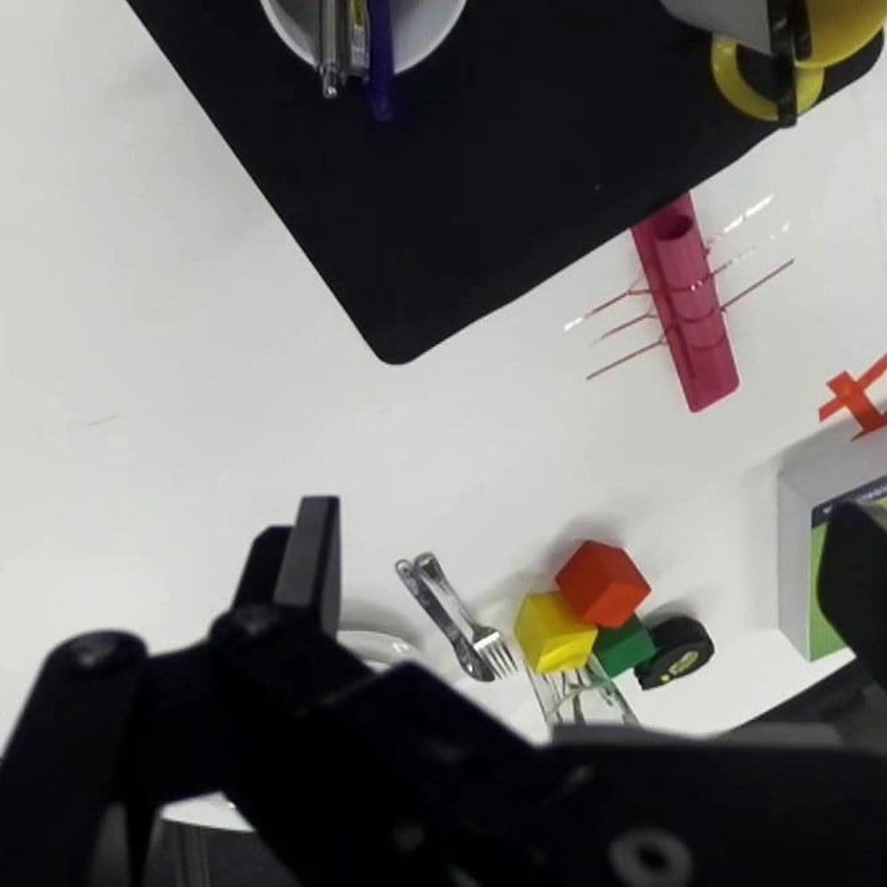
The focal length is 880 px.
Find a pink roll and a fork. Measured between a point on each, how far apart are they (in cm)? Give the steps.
Pink roll: at (691, 291), depth ≈ 58.8 cm
Fork: at (468, 617), depth ≈ 77.0 cm
Offset across the image ≈ 29.1 cm
Depth offset = 77.0 - 58.8 = 18.2 cm
Straight-line distance = sqrt(offset across the image^2 + depth offset^2) = sqrt(29.1^2 + 18.2^2) = 34.3 cm
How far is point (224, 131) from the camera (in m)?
0.462
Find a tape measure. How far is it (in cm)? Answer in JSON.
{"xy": [678, 651], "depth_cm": 85.0}
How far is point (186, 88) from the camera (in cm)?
44.6
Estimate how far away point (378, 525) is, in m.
0.673
